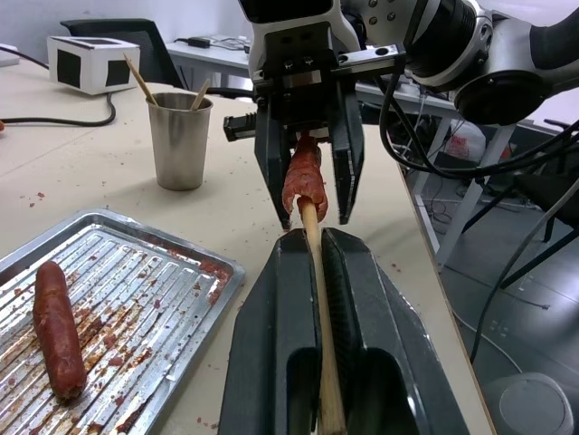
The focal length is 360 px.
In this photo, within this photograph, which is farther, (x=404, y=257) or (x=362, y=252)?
(x=404, y=257)

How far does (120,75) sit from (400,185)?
0.51 m

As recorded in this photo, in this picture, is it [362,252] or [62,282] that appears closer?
[362,252]

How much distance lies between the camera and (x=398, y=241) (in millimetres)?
351

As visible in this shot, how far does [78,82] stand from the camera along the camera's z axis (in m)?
0.58

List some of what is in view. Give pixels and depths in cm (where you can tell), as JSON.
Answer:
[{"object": "wooden skewer", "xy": [312, 236]}, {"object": "metal cup", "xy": [180, 136], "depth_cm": 34.5}]

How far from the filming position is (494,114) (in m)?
0.29

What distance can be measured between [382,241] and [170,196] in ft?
0.71

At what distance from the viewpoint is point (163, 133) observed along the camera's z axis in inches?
13.58

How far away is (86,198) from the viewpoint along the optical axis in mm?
335

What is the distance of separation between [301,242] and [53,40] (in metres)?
0.68

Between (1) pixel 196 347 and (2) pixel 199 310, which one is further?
(2) pixel 199 310

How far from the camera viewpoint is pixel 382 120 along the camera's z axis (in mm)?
267

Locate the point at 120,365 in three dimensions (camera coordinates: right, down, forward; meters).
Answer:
(-0.092, 0.080, 0.194)

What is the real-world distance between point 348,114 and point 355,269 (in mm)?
122

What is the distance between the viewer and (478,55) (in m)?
0.26

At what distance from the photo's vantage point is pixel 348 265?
0.243 ft

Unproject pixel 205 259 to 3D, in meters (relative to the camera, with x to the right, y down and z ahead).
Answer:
(-0.063, 0.030, 0.274)
